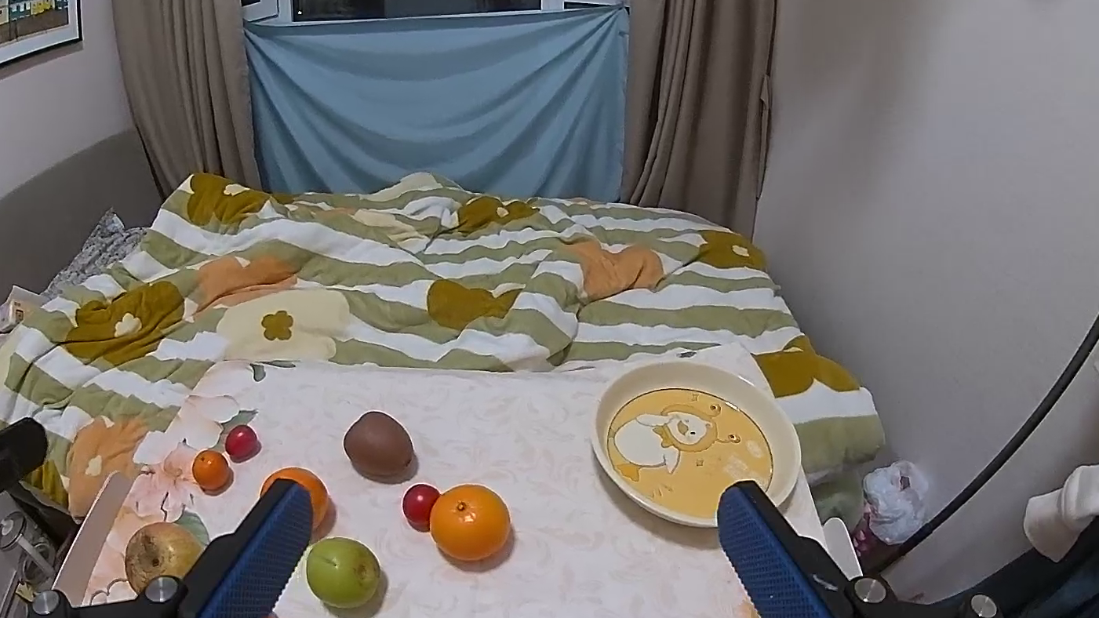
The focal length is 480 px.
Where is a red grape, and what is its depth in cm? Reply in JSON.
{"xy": [420, 503], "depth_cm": 35.9}
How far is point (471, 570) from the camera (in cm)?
33.8
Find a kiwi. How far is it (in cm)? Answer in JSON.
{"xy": [377, 446], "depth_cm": 39.1}
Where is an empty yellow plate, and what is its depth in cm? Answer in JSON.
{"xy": [695, 443], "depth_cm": 42.9}
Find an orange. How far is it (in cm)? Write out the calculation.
Location: (471, 520)
Opposite edges: (431, 537), (508, 511)
Apparent size = √((508 - 431)² + (537 - 511)²) = 81 px
Actual size ≈ 5.9 cm
Distance from the camera = focal length · actual size / apparent size = 480 · 5.9 / 81 = 35.0 cm
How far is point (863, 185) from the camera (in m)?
0.819
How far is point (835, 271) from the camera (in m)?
0.967
